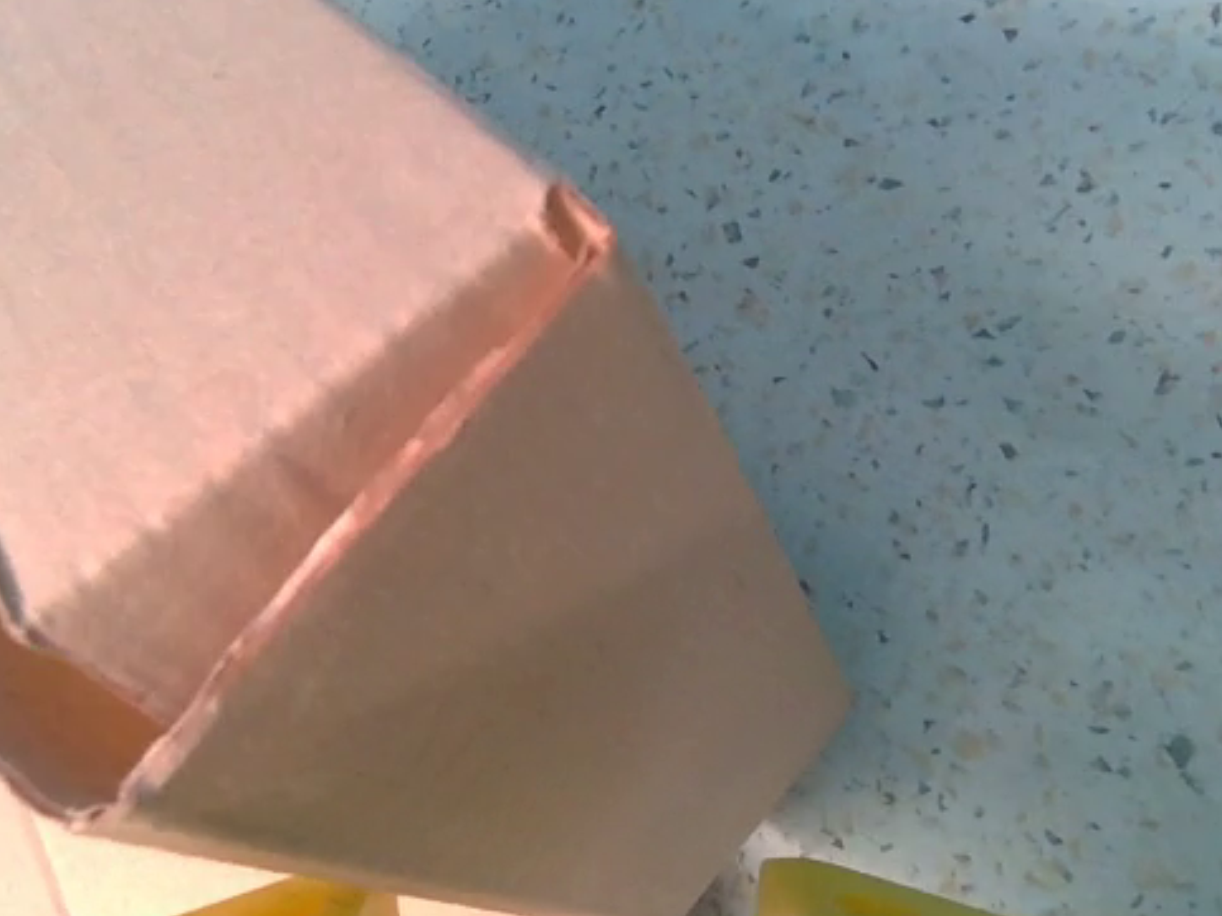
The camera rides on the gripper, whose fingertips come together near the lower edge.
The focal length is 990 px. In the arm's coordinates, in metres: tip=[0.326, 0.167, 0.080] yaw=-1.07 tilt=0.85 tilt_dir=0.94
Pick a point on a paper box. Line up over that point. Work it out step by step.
Paper box: pixel (395, 585)
Spot straight below the gripper: (575, 907)
Offset right in the image ≈ 0.008 m, after correcting for the viewing angle (in raw pixels, the point is left of the landing spot)
Offset up in the image ≈ 0.021 m
Image right, in the arm's axes = (cos(yaw), sin(yaw)) = (cos(-1.07), sin(-1.07)) = (0.480, -0.877)
Image up, in the arm's axes = (-sin(yaw), cos(yaw)) = (0.877, 0.480)
Move = offset right × image right + offset up × image up = 0.008 × (0.480, -0.877) + 0.021 × (0.877, 0.480) = (0.022, 0.003) m
New position = tip + move = (0.326, 0.167) + (0.022, 0.003) = (0.348, 0.170) m
Length of the move = √(0.022² + 0.003²) = 0.022 m
Lined up to begin with (within 0.02 m)? 0.022 ≥ 0.02, so no
